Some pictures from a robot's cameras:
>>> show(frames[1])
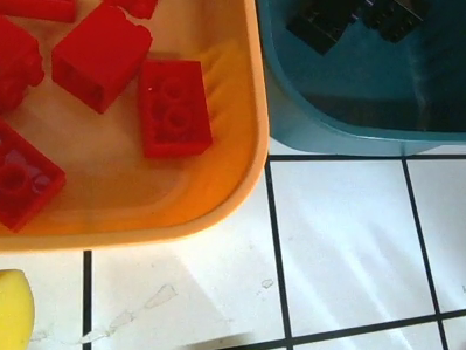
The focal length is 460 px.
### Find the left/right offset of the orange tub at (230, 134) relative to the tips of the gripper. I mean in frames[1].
1.2 centimetres left

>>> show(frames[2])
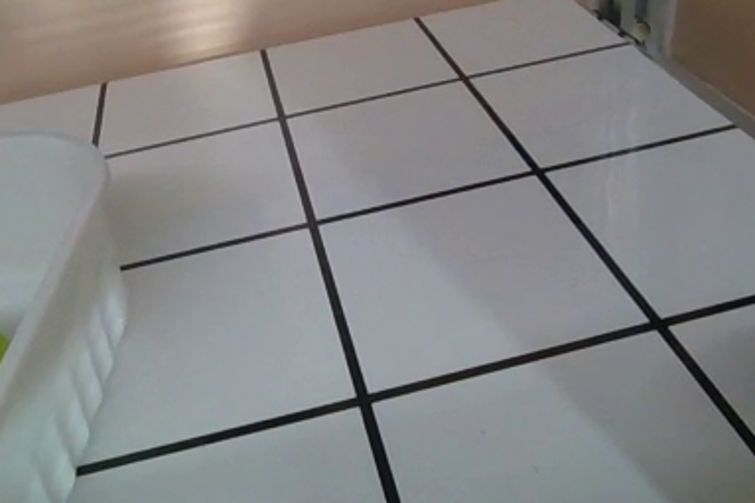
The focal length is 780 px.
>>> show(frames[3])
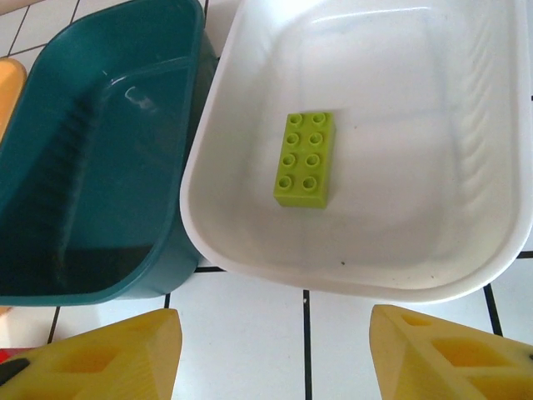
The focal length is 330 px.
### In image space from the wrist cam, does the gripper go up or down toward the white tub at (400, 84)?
Up

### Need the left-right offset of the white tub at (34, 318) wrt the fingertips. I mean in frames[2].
8.1 centimetres left

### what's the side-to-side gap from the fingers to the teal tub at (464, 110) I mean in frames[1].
13.4 centimetres right

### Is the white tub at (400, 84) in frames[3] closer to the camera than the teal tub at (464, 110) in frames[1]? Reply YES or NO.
YES

